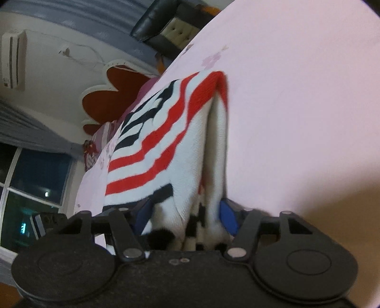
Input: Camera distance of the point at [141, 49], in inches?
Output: 50.5 inches
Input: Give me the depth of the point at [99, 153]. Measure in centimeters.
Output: 171.3 centimeters
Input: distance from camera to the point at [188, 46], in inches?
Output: 12.5 inches
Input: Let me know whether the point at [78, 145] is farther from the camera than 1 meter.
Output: yes
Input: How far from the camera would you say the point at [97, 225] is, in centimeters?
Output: 7.5 centimeters
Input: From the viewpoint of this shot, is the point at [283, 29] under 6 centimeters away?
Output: no
